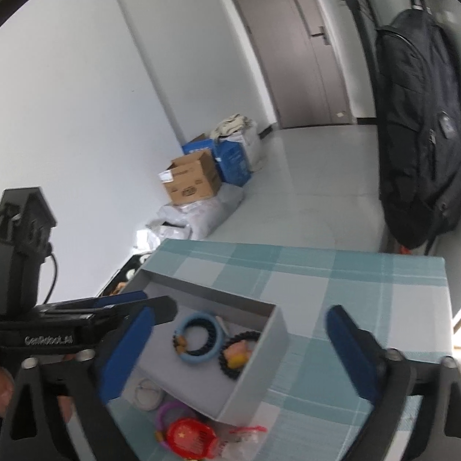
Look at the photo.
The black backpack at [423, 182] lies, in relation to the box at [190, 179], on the right side of it in the image.
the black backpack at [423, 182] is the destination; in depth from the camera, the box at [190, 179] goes closer
